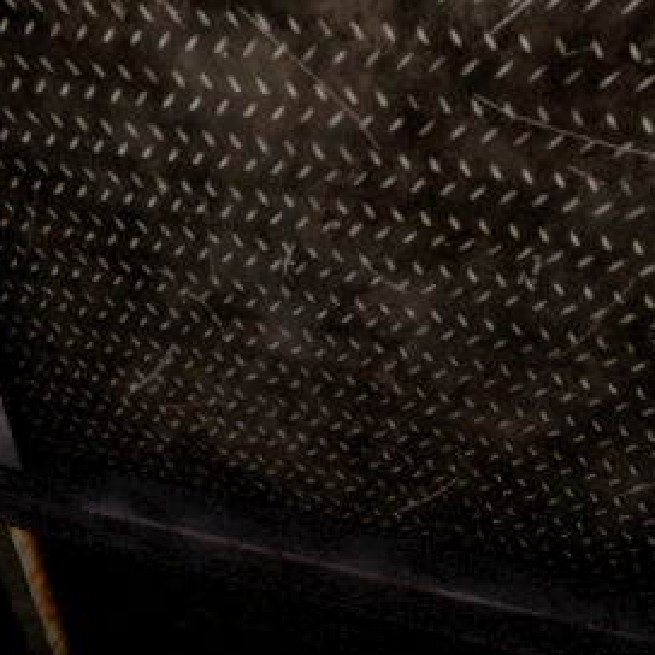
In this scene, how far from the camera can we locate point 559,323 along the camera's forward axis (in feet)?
6.39

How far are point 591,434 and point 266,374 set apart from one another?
89 centimetres

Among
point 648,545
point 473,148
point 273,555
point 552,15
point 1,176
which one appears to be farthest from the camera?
point 273,555

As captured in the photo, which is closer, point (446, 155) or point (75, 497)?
point (446, 155)

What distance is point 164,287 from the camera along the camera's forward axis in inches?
84.5

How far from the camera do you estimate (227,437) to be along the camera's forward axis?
2.41m

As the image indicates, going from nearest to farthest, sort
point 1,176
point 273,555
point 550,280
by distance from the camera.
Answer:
point 550,280, point 1,176, point 273,555

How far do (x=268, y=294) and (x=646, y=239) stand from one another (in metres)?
0.89

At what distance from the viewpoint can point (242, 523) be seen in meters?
2.47

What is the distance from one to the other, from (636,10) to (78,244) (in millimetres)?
1383

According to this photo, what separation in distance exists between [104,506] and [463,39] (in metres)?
1.73

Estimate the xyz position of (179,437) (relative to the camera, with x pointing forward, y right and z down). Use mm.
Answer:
(2457, -489, 365)

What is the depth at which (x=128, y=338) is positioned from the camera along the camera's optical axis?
228 centimetres

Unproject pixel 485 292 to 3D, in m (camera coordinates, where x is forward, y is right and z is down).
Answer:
(1.95, 0.37, -0.06)

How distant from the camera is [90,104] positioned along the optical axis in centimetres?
191

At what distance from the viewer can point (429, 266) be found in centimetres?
194

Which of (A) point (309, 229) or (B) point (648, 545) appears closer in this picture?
(A) point (309, 229)

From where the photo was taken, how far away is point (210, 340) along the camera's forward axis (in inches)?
87.0

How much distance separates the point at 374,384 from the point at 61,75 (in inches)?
43.0

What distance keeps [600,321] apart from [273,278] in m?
0.80

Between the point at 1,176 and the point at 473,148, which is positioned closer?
the point at 473,148

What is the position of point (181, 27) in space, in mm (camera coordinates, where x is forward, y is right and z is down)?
(1770, -323, -617)

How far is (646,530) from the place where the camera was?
2.23 meters
